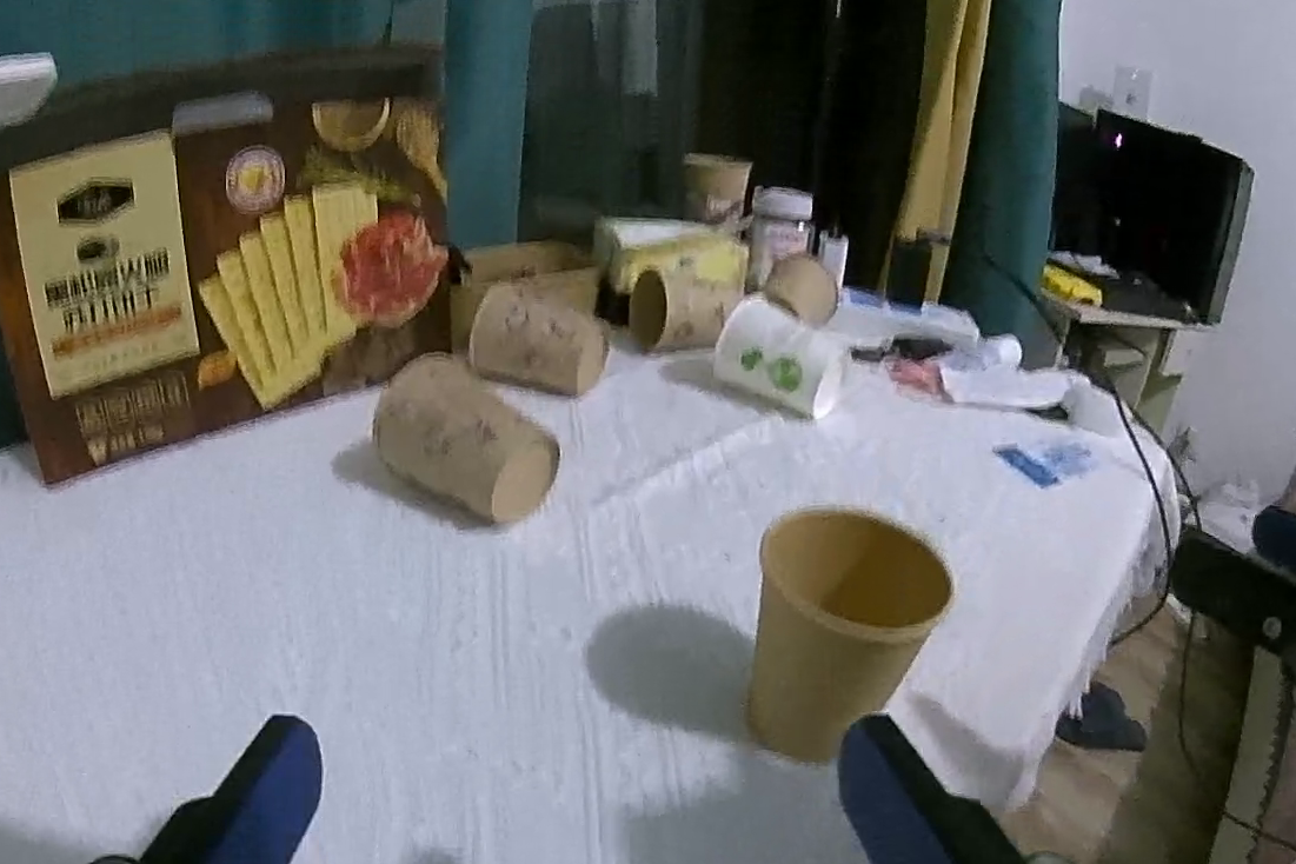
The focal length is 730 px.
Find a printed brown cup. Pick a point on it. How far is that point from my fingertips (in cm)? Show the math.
Where the fingertips would meet: at (574, 714), depth ≈ 13.1 cm
Printed brown cup: at (529, 340), depth ≈ 50.2 cm
Forward = object depth - fingertip depth = 50.2 - 13.1 = 37.1 cm
Right of the fingertips ≈ -3.3 cm
Down from the fingertips ≈ -16.6 cm
Distance = sqrt(forward^2 + right^2 + down^2) = sqrt(37.1^2 + (-3.3)^2 + (-16.6)^2) = 40.8 cm
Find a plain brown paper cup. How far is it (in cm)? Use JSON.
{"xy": [856, 591], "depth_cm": 27.3}
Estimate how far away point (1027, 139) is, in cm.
86.3
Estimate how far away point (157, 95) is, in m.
0.330
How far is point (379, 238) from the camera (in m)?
0.476
